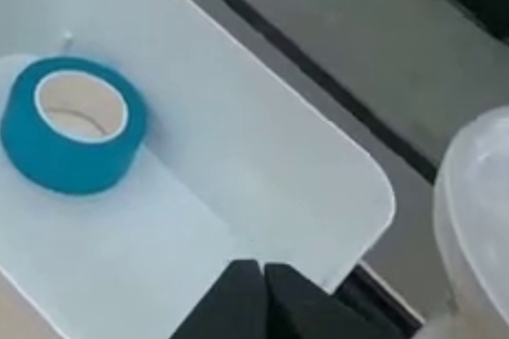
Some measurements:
> Width of the blue tape roll please. Answer in millimeters. Digits only.
59
> Kindly provide the distance between the white bin @ (73, 276) and the blue tape roll @ (78, 166). Answer in millimeters. Digits only.
47
